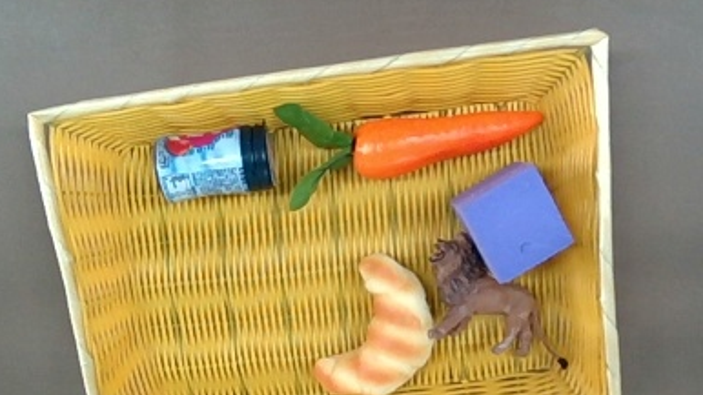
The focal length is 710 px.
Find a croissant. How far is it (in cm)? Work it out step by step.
Location: (397, 344)
Endpoints: (357, 394), (411, 273)
Apparent span = √((411 - 357)² + (394 - 273)²) = 133 px
Actual span ≈ 10.3 cm
Distance from the camera = focal length × actual span / apparent span = 710 × 10.3 / 133 = 55.0 cm
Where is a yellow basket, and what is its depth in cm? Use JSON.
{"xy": [208, 303], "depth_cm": 55.6}
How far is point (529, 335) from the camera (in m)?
0.539
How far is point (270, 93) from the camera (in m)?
0.475
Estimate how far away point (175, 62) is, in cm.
52.3
